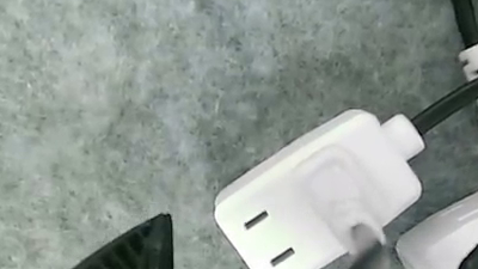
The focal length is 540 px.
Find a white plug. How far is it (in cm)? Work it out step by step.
Location: (288, 215)
Endpoints: (236, 247), (422, 144)
Apparent size = sqrt((422 - 236)^2 + (247 - 144)^2) = 213 px
Physical size ≈ 5.7 cm
Distance = focal length * physical size / apparent size = 540 * 5.7 / 213 = 14.5 cm
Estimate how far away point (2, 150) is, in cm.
15.8
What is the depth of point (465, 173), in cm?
15.9
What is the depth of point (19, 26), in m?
0.153
